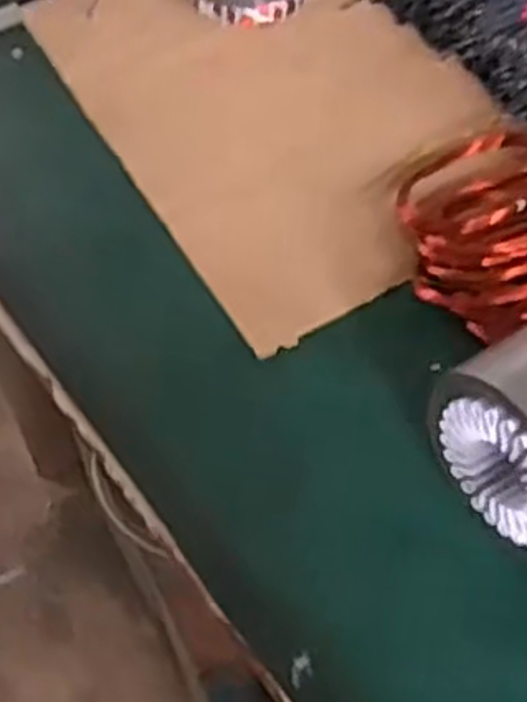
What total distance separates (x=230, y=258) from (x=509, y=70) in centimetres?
33.8

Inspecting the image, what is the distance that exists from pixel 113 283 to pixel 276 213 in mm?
178

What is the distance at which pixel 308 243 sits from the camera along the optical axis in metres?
0.90

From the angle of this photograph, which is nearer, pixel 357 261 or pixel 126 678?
pixel 357 261

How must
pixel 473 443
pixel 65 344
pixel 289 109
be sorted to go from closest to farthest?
pixel 473 443 < pixel 65 344 < pixel 289 109

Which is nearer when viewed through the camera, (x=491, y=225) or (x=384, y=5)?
(x=491, y=225)

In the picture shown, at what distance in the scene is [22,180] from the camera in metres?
0.88

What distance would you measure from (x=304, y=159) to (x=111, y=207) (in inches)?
7.83

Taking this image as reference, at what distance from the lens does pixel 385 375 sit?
82.7 centimetres

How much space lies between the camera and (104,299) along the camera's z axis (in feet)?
2.73

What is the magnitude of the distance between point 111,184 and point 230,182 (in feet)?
0.38

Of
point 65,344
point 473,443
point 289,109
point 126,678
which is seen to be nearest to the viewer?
point 473,443

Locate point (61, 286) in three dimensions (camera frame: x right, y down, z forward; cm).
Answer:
(-16.9, -5.3, 83.3)

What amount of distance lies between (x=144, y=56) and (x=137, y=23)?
0.05m

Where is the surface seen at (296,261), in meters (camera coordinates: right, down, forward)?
(0.029, -0.078, 0.891)

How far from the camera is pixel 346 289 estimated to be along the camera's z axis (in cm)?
86.9

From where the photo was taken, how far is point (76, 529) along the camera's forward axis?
1609 millimetres

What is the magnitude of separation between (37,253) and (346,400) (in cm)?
28.9

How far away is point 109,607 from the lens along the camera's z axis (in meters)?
1.51

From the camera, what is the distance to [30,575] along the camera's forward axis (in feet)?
5.09

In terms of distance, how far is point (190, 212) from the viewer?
934 mm

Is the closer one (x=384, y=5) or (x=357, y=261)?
(x=357, y=261)

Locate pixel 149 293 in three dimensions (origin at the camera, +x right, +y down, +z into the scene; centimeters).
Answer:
(-9.7, -4.8, 84.5)
